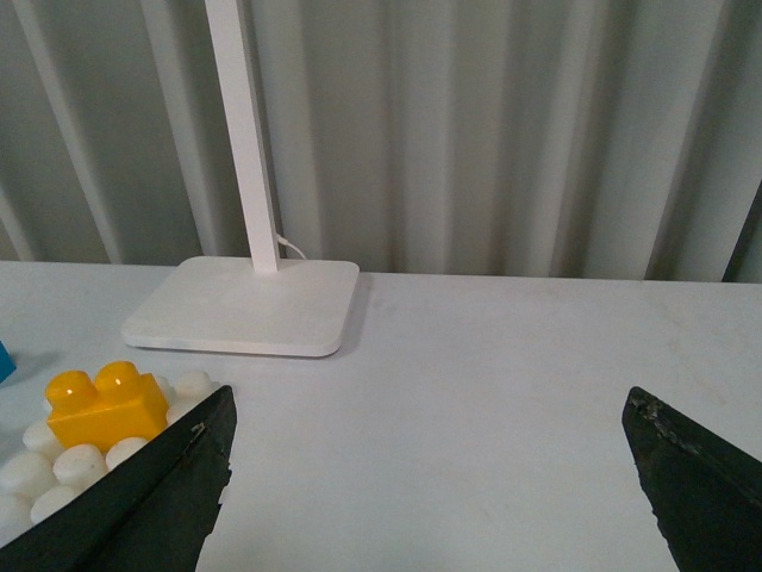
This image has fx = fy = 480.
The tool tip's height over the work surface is 195 mm.
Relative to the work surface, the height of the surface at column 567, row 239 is 16 mm.
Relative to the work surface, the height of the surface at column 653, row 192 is 94 mm.
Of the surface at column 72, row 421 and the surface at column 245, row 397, the surface at column 72, row 421 is higher.
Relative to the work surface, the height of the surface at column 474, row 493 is 0 mm.
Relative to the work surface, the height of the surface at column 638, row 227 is 52 mm.
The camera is 266 mm above the work surface.
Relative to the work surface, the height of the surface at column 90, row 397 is 63 mm.
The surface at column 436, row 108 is 175 mm above the work surface.
